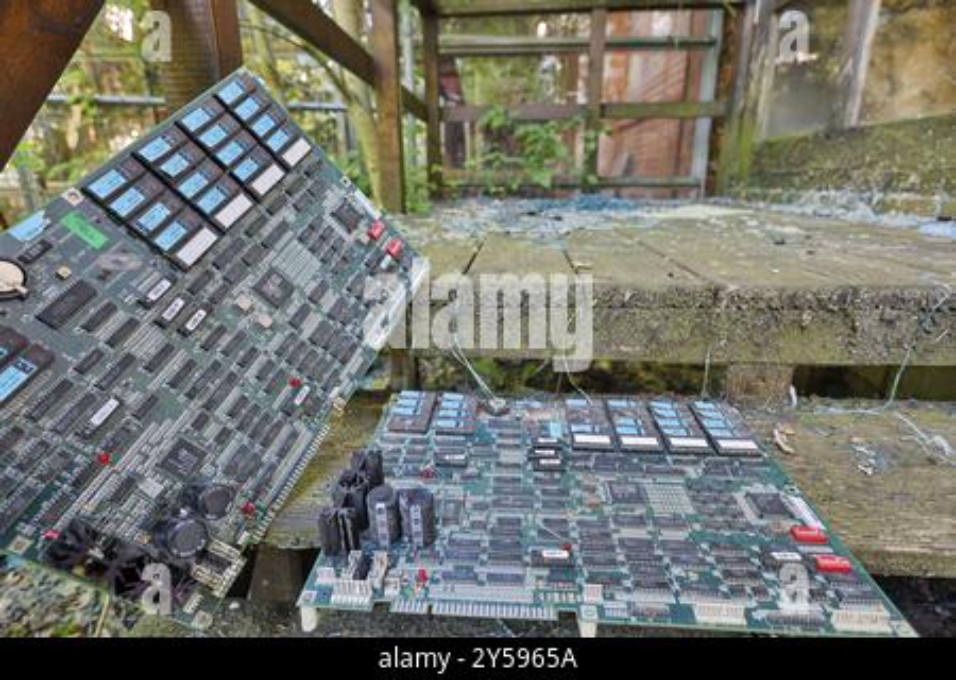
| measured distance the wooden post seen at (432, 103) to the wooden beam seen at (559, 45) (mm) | 460 |
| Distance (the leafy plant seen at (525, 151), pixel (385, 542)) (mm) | 1546 |
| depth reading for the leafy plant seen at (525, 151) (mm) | 1860 |
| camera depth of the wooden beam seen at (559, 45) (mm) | 1863 |
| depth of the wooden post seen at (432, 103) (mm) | 1840 |
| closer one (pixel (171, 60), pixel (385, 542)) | pixel (385, 542) |
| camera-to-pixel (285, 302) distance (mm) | 668 |
